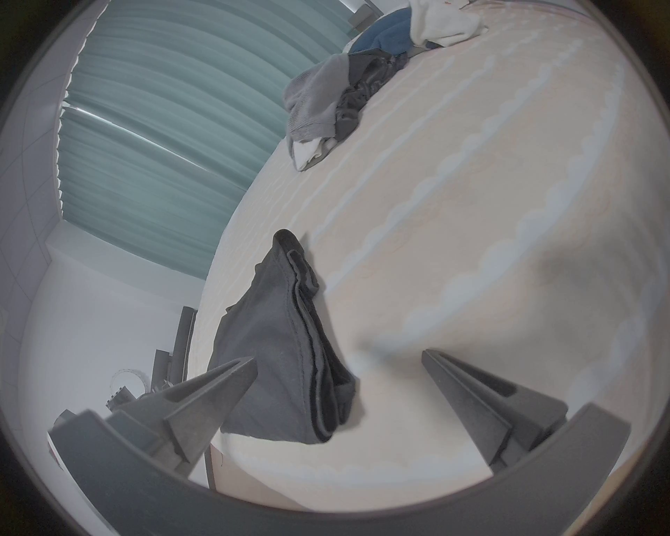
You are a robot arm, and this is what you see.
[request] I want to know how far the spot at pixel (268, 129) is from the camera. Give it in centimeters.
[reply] 116.2 centimeters.
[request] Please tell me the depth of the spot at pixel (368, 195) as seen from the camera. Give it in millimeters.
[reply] 168 millimeters.
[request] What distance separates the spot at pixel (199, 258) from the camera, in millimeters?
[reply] 2025 millimeters.
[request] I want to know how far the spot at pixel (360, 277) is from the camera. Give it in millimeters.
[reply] 141 millimeters.
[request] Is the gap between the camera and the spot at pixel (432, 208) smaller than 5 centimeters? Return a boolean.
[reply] False
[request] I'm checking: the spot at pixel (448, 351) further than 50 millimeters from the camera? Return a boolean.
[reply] True
